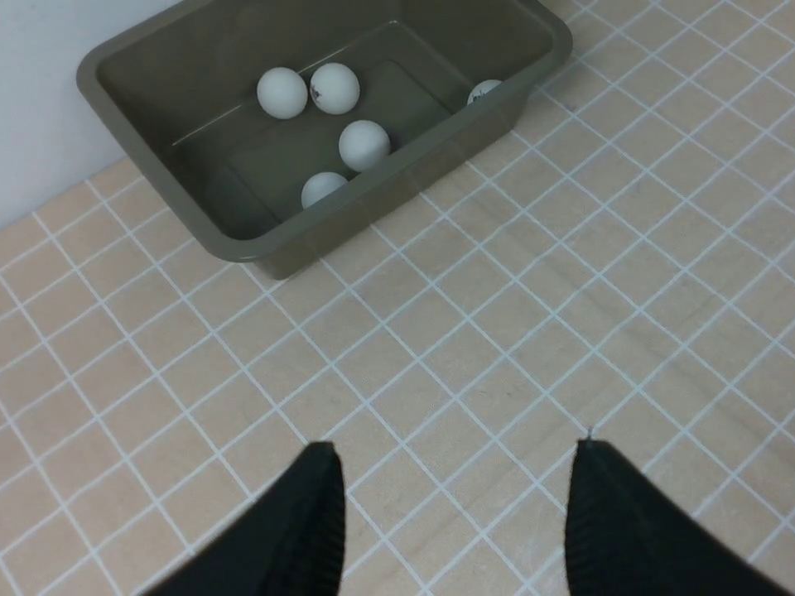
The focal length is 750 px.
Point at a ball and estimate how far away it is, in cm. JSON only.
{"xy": [281, 85], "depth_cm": 60.2}
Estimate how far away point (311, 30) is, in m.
0.635
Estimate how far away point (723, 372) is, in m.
0.509
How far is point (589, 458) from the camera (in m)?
0.107
